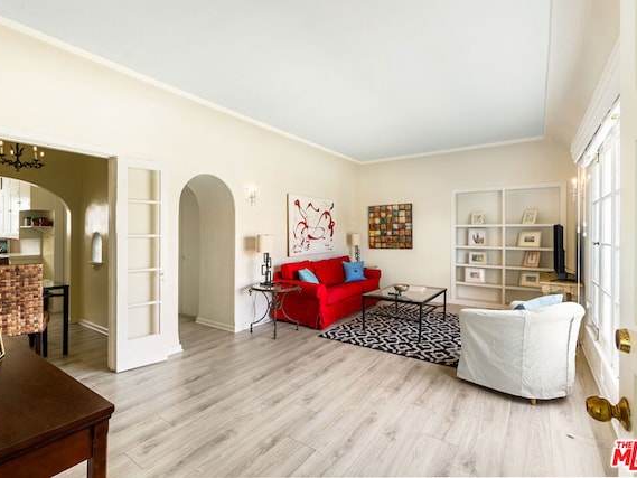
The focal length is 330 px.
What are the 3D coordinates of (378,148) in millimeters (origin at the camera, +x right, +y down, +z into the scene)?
(1067, -1613, 5905)

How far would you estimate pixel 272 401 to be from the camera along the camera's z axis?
2.61 meters

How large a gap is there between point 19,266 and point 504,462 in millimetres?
4118

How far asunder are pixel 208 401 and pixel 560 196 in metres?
5.68

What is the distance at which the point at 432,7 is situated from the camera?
2260mm

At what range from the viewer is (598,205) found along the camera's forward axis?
346 cm

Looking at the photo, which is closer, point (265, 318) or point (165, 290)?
point (165, 290)

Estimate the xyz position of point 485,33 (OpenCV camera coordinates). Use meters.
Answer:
(1.27, -1.57, 2.56)

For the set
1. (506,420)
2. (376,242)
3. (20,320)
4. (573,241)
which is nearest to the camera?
(506,420)

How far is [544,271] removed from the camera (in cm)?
536

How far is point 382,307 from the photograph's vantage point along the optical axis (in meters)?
5.83

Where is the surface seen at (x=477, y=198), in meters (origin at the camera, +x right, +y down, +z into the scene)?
(2.87, -0.73, 6.07)

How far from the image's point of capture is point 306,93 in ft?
11.8

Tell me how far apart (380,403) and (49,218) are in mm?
5745

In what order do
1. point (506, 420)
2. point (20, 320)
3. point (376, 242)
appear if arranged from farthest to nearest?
point (376, 242) > point (20, 320) > point (506, 420)

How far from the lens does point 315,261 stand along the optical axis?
5.90 m

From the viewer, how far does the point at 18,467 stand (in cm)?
84

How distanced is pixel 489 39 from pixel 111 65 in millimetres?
3285

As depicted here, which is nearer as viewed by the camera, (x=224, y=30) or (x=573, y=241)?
(x=224, y=30)

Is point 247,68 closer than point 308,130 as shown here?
Yes

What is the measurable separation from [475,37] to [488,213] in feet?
13.0

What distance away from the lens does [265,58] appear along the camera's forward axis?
113 inches

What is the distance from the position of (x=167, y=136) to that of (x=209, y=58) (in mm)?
1076
